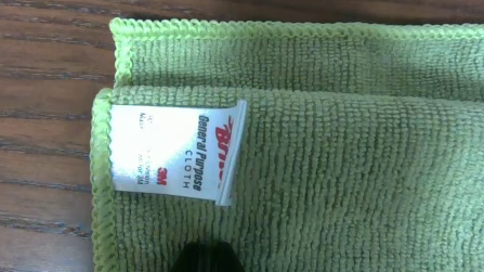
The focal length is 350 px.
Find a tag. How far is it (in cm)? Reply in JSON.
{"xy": [174, 143], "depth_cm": 8.4}
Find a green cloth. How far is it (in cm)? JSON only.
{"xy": [383, 223], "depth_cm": 8.9}
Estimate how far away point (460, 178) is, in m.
0.087
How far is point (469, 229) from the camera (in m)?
0.090
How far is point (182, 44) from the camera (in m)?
0.098
